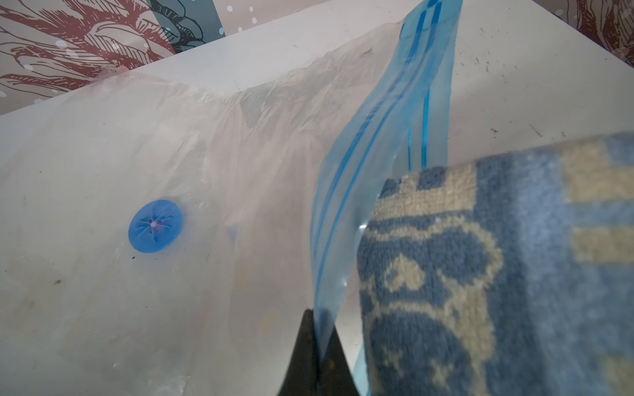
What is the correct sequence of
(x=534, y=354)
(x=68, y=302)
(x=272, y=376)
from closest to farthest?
(x=534, y=354)
(x=272, y=376)
(x=68, y=302)

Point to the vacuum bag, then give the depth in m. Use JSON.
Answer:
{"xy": [205, 165], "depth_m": 0.271}

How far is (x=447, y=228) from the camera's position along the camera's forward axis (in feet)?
0.24

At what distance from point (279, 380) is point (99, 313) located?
7.06 inches

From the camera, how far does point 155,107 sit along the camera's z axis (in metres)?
0.31

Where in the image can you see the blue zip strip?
(377, 137)

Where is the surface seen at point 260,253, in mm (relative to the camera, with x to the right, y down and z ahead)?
(-57, 58, 230)

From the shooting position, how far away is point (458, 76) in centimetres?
32.9

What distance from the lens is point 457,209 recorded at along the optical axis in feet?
0.24

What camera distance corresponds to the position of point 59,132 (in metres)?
0.29

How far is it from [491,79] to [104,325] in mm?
545

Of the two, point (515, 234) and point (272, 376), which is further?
point (272, 376)

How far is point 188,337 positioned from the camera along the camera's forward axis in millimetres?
202

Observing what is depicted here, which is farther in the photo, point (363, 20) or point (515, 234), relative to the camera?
point (363, 20)

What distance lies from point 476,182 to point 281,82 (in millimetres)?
312

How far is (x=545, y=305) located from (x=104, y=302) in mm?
313

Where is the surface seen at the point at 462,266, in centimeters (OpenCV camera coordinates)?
(4.5, 2.1, 6.8)

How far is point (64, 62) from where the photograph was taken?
318 millimetres

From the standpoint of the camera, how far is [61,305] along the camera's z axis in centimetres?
21.3
